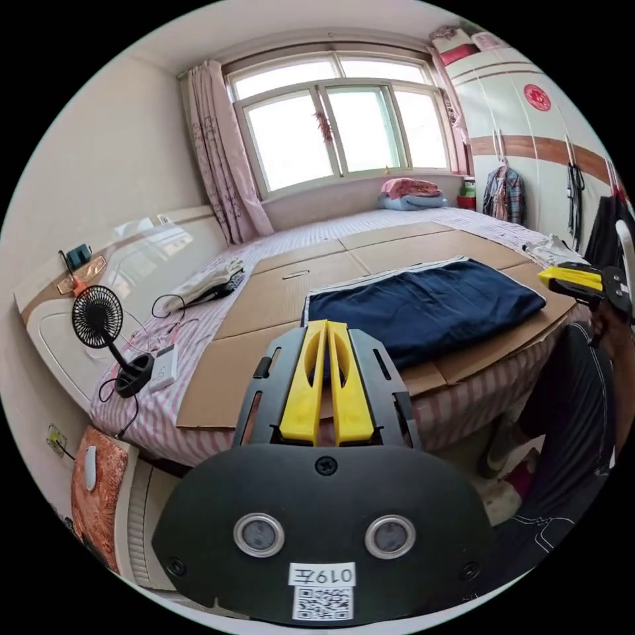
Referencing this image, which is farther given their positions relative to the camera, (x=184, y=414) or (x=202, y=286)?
(x=202, y=286)

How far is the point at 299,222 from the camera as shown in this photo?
2876 mm

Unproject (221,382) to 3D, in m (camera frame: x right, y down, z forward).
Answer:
(-0.299, 0.186, 0.499)

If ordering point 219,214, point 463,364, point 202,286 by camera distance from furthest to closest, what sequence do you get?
point 219,214 → point 202,286 → point 463,364

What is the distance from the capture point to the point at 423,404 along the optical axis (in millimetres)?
355

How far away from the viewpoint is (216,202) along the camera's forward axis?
7.529 ft

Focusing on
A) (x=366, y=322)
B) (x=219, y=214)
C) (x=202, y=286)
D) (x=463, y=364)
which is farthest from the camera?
(x=219, y=214)

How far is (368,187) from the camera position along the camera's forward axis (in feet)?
8.65

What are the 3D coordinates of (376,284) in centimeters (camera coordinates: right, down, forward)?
(21.6, -14.5, 69.7)

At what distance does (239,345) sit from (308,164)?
338.8 cm

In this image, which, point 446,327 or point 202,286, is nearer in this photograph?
point 446,327

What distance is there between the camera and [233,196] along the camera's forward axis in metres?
2.31

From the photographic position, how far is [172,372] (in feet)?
1.85

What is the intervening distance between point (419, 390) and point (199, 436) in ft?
1.86

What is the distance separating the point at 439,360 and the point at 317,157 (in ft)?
11.83

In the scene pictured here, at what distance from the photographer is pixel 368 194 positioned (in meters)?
2.71

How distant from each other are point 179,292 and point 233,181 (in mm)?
2277

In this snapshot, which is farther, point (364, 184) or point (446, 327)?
point (364, 184)

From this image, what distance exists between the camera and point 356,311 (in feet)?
1.94

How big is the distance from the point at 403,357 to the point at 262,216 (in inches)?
118.62

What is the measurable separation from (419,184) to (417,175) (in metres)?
0.80

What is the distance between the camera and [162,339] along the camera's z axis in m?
0.85

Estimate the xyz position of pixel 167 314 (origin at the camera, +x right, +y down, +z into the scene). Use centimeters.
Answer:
(-113.1, -5.0, 109.0)
